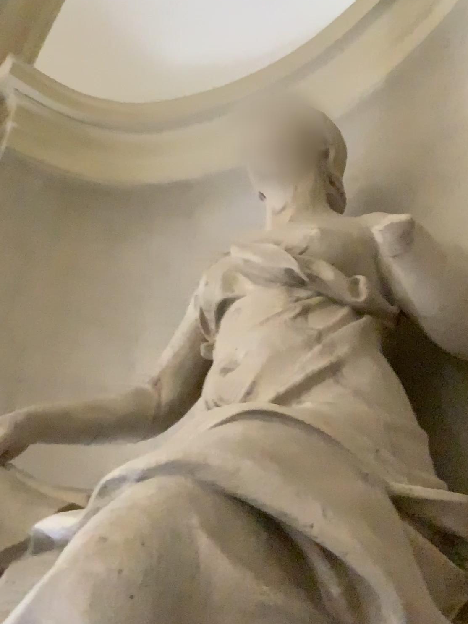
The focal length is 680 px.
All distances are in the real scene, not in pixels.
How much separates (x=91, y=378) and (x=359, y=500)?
2197mm

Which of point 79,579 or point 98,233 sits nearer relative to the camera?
point 79,579

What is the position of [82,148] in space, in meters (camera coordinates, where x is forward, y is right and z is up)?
(3.97, -0.88, 0.95)

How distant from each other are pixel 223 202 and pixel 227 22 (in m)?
1.39

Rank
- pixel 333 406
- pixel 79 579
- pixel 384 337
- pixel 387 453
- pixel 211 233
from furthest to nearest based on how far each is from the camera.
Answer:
pixel 211 233
pixel 384 337
pixel 333 406
pixel 387 453
pixel 79 579

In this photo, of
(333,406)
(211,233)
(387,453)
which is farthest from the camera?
(211,233)

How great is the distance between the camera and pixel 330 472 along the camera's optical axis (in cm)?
121

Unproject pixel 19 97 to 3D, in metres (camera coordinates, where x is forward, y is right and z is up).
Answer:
(3.95, -1.23, 1.22)

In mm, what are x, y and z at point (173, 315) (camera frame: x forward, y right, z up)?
(3313, -295, -16)

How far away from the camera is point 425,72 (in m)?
3.02

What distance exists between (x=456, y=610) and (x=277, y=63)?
337cm

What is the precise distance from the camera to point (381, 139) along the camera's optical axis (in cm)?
312

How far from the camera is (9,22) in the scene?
4.30 meters

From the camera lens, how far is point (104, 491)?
1149mm

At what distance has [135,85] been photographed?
438 cm

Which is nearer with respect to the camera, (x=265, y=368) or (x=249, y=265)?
(x=265, y=368)

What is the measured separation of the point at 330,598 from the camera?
1039 millimetres

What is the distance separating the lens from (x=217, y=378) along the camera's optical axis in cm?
183

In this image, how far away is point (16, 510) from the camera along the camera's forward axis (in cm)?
161

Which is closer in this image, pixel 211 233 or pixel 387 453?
pixel 387 453

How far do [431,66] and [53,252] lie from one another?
2047mm

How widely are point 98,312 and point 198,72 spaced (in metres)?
1.85

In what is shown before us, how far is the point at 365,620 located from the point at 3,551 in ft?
2.76
